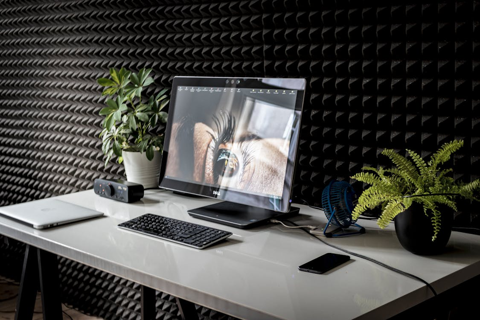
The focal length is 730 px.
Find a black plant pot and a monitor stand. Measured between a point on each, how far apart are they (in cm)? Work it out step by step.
Black plant pot: at (423, 230), depth: about 192.7 cm
Monitor stand: at (239, 214), depth: about 232.9 cm
Offset in the image plane: about 48.4 cm
Depth offset = 232.9 - 192.7 = 40.2 cm
Total distance = sqrt(offset in the image plane^2 + depth offset^2) = sqrt(48.4^2 + 40.2^2) = 62.9 cm
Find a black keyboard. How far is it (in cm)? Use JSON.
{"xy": [176, 231], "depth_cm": 214.5}
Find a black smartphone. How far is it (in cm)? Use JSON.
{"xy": [324, 263], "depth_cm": 191.2}
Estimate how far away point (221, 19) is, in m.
2.71
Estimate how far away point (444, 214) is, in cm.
193.8
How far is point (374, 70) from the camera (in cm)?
233.8
